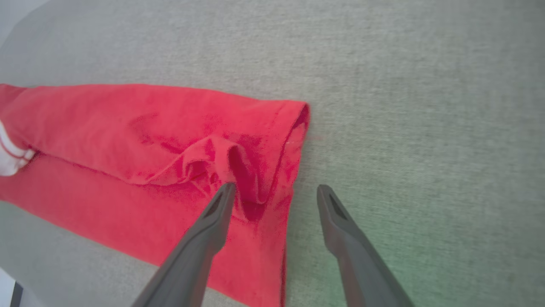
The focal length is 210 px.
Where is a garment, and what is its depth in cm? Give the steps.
Position in the image: (141, 146)
Edges: (134, 256), (157, 85)
Apparent size = √((157 - 134)² + (256 - 85)²) = 173 px
Actual size ≈ 13.1 cm
Depth = focal length · actual size / apparent size = 210 · 13.1 / 173 = 15.9 cm
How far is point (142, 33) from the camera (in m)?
0.209
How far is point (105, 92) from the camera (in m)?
0.175
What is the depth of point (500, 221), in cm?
9.8
